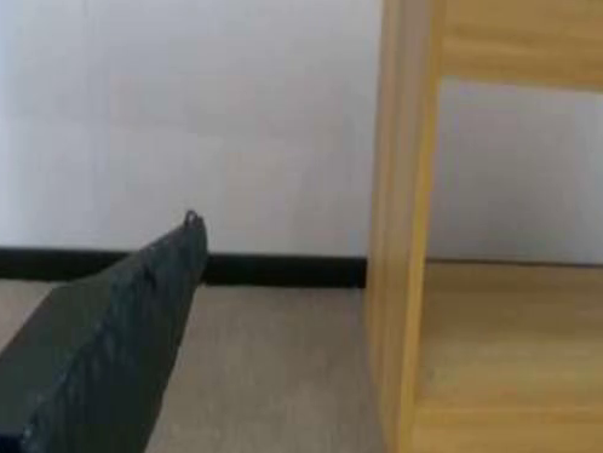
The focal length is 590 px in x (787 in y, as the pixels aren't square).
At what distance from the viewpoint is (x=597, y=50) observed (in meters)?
0.555

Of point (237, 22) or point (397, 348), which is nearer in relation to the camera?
point (397, 348)

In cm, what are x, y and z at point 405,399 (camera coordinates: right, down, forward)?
(11.8, 14.7, 65.5)

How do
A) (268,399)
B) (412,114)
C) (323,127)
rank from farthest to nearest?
(323,127) → (268,399) → (412,114)

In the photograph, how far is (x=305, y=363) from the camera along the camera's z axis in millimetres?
913

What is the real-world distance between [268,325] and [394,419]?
36.1 centimetres

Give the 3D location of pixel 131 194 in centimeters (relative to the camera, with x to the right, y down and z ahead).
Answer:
(-29.9, -4.3, 112.6)

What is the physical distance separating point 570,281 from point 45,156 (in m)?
0.929

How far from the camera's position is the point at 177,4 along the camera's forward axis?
1048 millimetres

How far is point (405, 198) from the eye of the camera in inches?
25.79

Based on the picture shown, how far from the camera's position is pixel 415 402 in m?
0.670

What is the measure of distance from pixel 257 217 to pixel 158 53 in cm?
27.2

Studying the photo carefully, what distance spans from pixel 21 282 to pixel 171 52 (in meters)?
0.417

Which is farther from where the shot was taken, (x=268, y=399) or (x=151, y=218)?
(x=151, y=218)

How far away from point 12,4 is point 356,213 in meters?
0.631

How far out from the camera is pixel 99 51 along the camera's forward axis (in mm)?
1071

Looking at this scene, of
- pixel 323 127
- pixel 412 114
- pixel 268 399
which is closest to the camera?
pixel 412 114

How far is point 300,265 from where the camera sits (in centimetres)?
113.7

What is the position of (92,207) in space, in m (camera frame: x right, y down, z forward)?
(-0.367, -0.025, 1.133)

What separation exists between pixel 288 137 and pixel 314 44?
0.439 ft

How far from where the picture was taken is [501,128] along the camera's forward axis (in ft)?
3.508

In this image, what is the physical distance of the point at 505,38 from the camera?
0.554m

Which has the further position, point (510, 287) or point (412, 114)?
point (510, 287)
